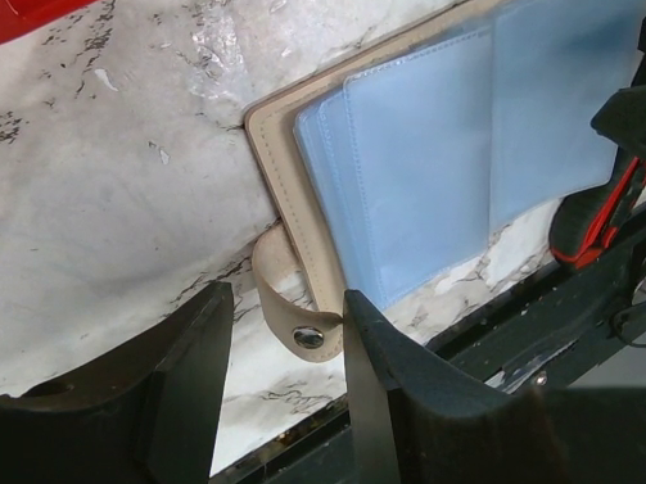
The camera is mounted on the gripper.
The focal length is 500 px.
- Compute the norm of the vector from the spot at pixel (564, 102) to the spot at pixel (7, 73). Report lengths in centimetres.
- Straight line: 18.9 cm.
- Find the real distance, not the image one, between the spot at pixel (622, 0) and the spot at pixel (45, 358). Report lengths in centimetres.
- Approximately 23.0 cm.
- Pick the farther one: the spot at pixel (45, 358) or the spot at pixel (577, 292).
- That's the spot at pixel (577, 292).
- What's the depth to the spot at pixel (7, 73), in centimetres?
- Close to 11.0 cm.
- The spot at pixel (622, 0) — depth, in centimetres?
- 18.1 cm, roughly.
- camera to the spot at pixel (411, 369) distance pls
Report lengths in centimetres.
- Approximately 8.6 cm.
